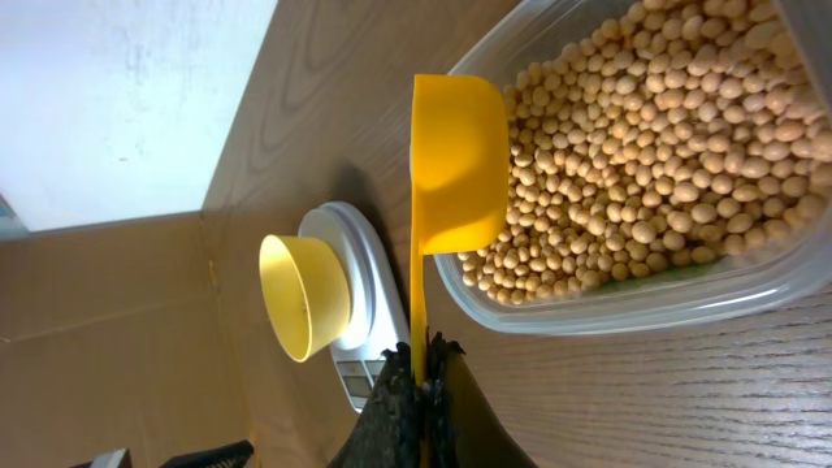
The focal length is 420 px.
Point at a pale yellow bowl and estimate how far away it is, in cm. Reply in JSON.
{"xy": [302, 272], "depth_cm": 34.5}
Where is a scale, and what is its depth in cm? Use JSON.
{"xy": [333, 222], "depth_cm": 38.4}
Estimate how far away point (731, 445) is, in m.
0.18
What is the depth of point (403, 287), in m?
0.37
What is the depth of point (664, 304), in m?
0.13
